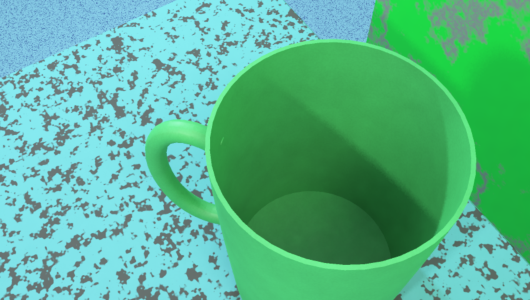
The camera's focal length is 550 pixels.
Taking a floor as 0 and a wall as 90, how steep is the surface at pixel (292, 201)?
0 degrees
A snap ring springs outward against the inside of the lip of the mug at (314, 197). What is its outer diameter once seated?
9 cm
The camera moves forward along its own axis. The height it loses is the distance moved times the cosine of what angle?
31 degrees
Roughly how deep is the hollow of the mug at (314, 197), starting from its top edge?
13 cm
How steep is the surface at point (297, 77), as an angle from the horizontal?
89 degrees
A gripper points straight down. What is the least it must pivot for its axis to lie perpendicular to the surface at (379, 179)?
88 degrees
